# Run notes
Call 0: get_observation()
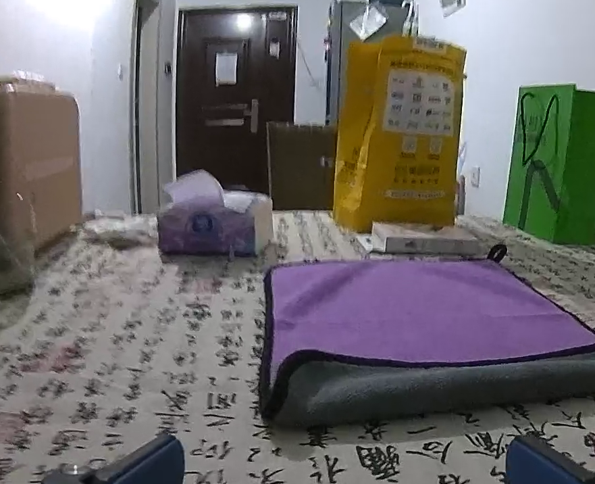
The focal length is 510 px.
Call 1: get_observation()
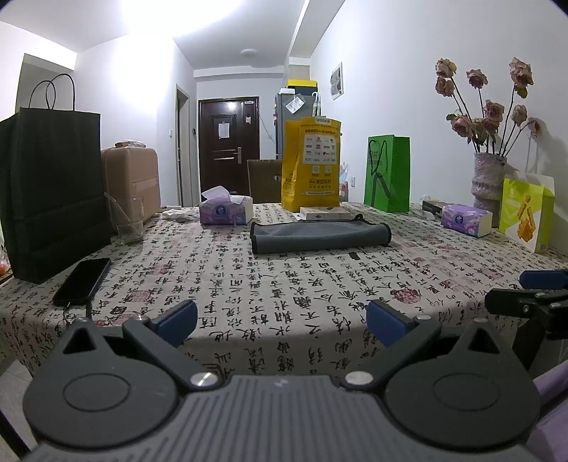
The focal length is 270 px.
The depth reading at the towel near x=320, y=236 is 51.6 centimetres.
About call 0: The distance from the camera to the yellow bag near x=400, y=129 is 72.7 centimetres.
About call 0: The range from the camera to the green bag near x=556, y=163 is 75.7 centimetres.
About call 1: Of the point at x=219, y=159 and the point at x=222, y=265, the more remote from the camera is the point at x=219, y=159.
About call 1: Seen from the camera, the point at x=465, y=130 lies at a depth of 57.8 centimetres.
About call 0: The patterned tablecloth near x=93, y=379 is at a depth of 32.2 centimetres.
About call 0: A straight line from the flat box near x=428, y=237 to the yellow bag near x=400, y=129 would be 17.8 centimetres long.
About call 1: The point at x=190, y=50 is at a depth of 318.4 centimetres.
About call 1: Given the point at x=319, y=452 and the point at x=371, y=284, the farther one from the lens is the point at x=371, y=284.
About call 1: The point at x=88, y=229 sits 47.3 centimetres from the camera.
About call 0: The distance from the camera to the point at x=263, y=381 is 32.0 centimetres.
